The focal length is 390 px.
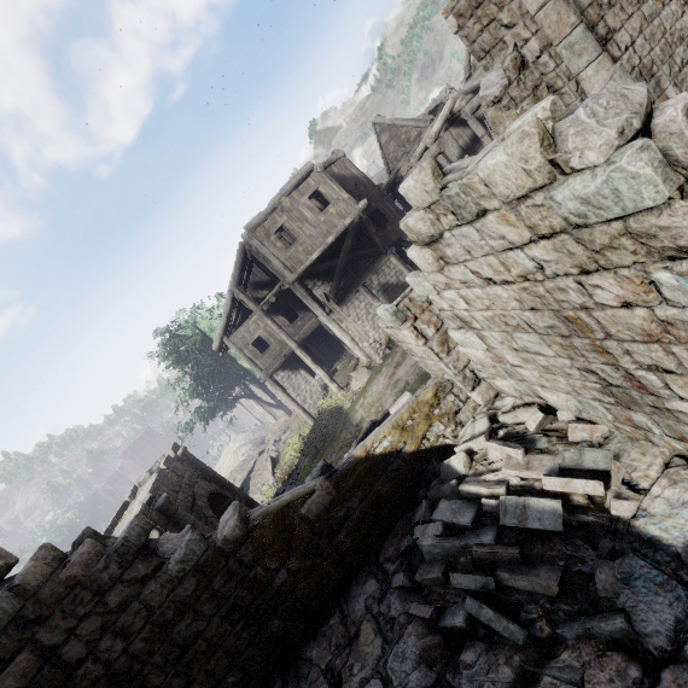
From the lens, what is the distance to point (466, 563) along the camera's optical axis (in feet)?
16.7

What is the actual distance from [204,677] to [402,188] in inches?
321

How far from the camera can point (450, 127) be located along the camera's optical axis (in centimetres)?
2014

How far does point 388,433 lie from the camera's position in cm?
709

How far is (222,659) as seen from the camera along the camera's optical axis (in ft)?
21.9

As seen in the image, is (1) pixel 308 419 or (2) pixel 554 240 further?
(1) pixel 308 419

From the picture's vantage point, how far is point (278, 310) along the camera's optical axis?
2266cm

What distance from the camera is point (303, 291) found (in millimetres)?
18762

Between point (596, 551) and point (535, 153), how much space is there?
428 cm

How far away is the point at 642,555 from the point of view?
390 centimetres

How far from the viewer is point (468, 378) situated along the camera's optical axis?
712cm

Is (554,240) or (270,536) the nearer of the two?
(554,240)

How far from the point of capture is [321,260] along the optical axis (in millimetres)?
20378

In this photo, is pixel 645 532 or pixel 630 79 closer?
pixel 645 532

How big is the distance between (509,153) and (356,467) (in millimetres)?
5677

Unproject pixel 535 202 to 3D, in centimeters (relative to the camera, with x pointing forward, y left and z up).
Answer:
(285, -146, 108)

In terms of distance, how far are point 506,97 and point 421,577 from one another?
27.9 ft

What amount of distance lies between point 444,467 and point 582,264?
4.52 metres

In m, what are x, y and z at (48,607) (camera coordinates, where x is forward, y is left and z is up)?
(6.09, 4.40, -3.93)

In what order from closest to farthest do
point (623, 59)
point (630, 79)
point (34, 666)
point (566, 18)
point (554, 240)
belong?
point (554, 240), point (630, 79), point (34, 666), point (566, 18), point (623, 59)

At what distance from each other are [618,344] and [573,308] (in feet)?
1.70

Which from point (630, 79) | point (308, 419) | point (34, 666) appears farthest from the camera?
point (308, 419)

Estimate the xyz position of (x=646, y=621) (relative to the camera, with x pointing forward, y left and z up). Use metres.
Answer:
(3.55, -2.81, -2.56)
